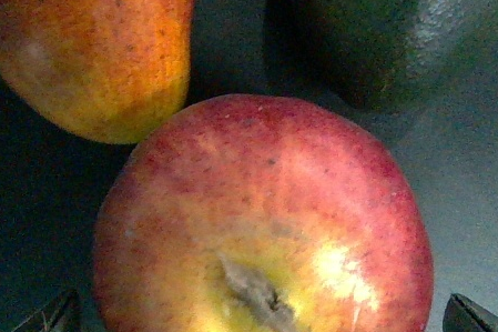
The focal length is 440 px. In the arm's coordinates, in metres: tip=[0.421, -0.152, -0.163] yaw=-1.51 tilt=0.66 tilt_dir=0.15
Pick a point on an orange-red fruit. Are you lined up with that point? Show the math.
Orange-red fruit: pixel (87, 31)
Spot straight below the gripper: (260, 307)
Offset right in the image ≈ -0.039 m
Offset up in the image ≈ 0.061 m
Image right, in the arm's axes = (cos(yaw), sin(yaw)) = (cos(-1.51), sin(-1.51)) = (0.061, -0.998)
Image up, in the arm's axes = (-sin(yaw), cos(yaw)) = (0.998, 0.061)
Move = offset right × image right + offset up × image up = -0.039 × (0.061, -0.998) + 0.061 × (0.998, 0.061) = (0.058, 0.043) m
Target = tip + move = (0.421, -0.152) + (0.058, 0.043) = (0.479, -0.109) m
Distance to move = √(0.058² + 0.043²) = 0.072 m
Lined up (within 0.02 m)? 0.072 ≥ 0.02, so no
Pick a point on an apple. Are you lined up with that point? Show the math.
Apple: pixel (265, 270)
Spot straight below the gripper: (260, 307)
Offset right in the image ≈ 0.000 m
Offset up in the image ≈ 0.009 m
Image right, in the arm's axes = (cos(yaw), sin(yaw)) = (cos(-1.51), sin(-1.51)) = (0.061, -0.998)
Image up, in the arm's axes = (-sin(yaw), cos(yaw)) = (0.998, 0.061)
Move = offset right × image right + offset up × image up = 0.000 × (0.061, -0.998) + 0.009 × (0.998, 0.061) = (0.009, 0.001) m
Target = tip + move = (0.421, -0.152) + (0.009, 0.001) = (0.430, -0.151) m
Distance to move = √(0.009² + 0.001²) = 0.009 m
Lined up (within 0.02 m)? 0.009 < 0.02, so yes
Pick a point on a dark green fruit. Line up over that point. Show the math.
Dark green fruit: pixel (403, 9)
Spot straight below the gripper: (260, 307)
Offset right in the image ≈ 0.031 m
Offset up in the image ≈ 0.067 m
Image right, in the arm's axes = (cos(yaw), sin(yaw)) = (cos(-1.51), sin(-1.51)) = (0.061, -0.998)
Image up, in the arm's axes = (-sin(yaw), cos(yaw)) = (0.998, 0.061)
Move = offset right × image right + offset up × image up = 0.031 × (0.061, -0.998) + 0.067 × (0.998, 0.061) = (0.069, -0.027) m
Target = tip + move = (0.421, -0.152) + (0.069, -0.027) = (0.490, -0.179) m
Distance to move = √(0.069² + (-0.027)²) = 0.074 m
Lined up already (within 0.02 m)? 0.074 ≥ 0.02, so no
